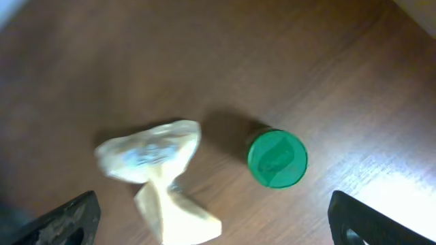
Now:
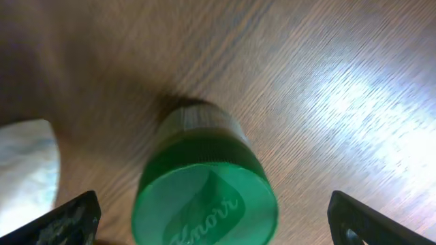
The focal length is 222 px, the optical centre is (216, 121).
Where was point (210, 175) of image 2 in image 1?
[283, 138]
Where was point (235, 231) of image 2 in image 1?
[288, 167]
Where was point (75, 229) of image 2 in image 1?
on the gripper
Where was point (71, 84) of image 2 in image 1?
[214, 108]
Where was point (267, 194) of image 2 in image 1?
[303, 151]
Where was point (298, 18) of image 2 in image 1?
[323, 97]
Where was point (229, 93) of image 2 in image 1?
[286, 126]
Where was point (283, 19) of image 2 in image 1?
[316, 97]
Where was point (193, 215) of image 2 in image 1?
[273, 154]
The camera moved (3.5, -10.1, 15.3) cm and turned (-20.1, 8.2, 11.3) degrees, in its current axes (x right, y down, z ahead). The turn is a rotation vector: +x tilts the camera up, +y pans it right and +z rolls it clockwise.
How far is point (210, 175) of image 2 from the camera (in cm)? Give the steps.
In image 1: (283, 138)
Lens distortion: small
Without the rotation = (283, 138) rotated by (20.1, -8.2, -11.3) degrees = (246, 49)
Disparity in y = 49 − 175 = -126 px
Pixels from centre = 49 − 121 = -72 px
Depth = (focal length × move down − pixels from centre × move ahead) / disparity = (222 × (-10.1) − (-72) × 15.3) / (-126) = (-2242.2 − (-1101.6)) / (-126) = -1140.6 / (-126) = 9.1 cm
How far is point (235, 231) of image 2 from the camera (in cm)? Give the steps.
In image 1: (288, 167)
Lens distortion: small
Without the rotation = (288, 167) rotated by (20.1, -8.2, -11.3) degrees = (254, 77)
Disparity in y = 77 − 231 = -154 px
Pixels from centre = 77 − 121 = -44 px
Depth = (focal length × move down − pixels from centre × move ahead) / disparity = (222 × (-10.1) − (-44) × 15.3) / (-154) = (-2242.2 − (-673.2)) / (-154) = -1569 / (-154) = 10.2 cm
